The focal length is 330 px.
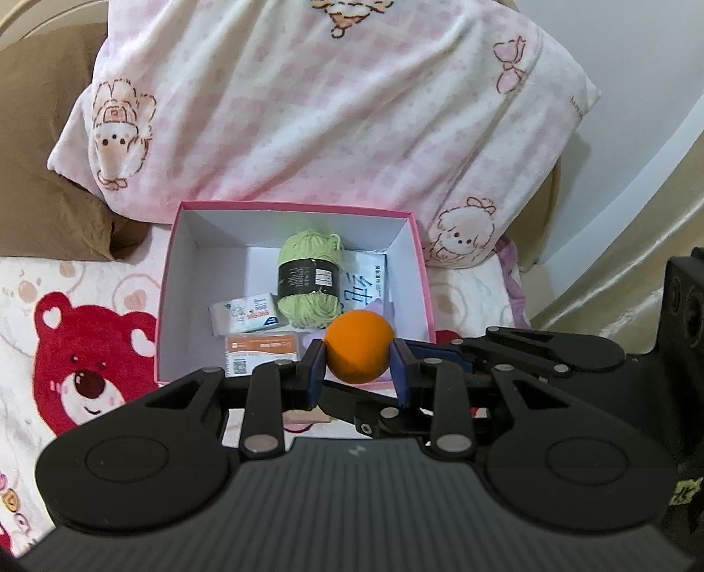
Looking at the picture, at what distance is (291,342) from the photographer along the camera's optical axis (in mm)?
374

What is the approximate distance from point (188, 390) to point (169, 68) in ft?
1.055

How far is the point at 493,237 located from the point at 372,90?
28.0 centimetres

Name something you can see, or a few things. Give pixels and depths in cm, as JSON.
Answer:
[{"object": "pink box", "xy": [422, 281], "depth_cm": 37.1}, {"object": "bedspread", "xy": [79, 352], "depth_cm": 31.4}, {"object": "small white tissue pack", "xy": [244, 313], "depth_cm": 38.4}, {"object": "pink checked pillow", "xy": [334, 110], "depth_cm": 31.9}, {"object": "orange ball", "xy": [358, 345], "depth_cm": 15.3}, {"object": "orange-topped card packet", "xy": [262, 352], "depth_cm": 36.0}]

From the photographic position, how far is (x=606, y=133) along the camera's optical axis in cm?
51.5

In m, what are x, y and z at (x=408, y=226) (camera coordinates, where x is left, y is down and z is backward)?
(-0.068, -0.058, -0.409)

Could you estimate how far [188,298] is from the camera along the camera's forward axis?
1.245ft

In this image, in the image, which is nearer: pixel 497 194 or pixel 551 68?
pixel 551 68

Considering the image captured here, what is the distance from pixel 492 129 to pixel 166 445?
0.413m

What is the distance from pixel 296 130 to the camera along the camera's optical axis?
13.11 inches

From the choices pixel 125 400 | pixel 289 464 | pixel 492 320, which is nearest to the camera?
pixel 289 464

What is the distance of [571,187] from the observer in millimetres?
662

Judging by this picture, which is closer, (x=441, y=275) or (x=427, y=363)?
(x=427, y=363)

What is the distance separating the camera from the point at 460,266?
500mm

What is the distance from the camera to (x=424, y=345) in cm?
17.4

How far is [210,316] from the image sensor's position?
39.1 centimetres

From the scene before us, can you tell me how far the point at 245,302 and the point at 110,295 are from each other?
203 millimetres

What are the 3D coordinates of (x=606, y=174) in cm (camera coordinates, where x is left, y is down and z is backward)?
(-62.8, -24.4, -61.0)
